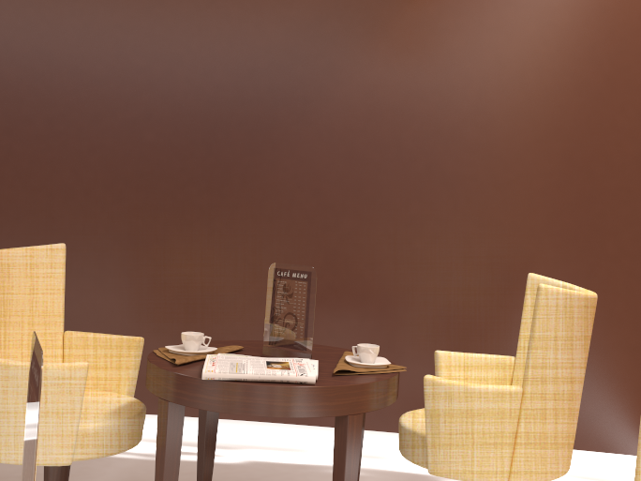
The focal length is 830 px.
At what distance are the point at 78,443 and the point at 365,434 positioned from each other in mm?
2024

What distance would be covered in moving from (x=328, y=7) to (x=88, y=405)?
2.40 metres

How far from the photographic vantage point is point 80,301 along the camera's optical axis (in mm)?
4404

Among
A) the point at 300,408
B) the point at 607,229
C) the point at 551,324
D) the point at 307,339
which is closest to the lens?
the point at 300,408

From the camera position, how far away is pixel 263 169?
14.4 feet

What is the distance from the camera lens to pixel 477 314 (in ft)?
14.0

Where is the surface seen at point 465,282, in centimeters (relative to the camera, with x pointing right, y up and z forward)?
(75, -22, 428)

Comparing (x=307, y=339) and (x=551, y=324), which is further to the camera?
(x=307, y=339)

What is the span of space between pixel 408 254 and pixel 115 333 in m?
1.58

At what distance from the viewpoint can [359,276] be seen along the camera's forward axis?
4.35 metres

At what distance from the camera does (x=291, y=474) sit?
388 cm

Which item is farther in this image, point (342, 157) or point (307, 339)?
point (342, 157)

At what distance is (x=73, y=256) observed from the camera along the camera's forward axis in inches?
173

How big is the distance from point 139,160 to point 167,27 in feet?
2.36

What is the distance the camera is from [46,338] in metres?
3.27

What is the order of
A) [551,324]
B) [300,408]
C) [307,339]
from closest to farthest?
1. [300,408]
2. [551,324]
3. [307,339]

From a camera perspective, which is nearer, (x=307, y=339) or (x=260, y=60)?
(x=307, y=339)

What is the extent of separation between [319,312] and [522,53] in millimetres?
1706

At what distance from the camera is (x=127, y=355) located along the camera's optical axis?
10.7 ft

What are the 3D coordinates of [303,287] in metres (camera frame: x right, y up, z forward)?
(-0.06, -0.16, 2.93)

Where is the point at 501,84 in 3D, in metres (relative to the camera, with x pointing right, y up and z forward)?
(0.94, 0.80, 4.23)

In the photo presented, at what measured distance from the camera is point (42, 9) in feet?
14.3

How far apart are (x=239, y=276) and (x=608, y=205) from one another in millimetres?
1934
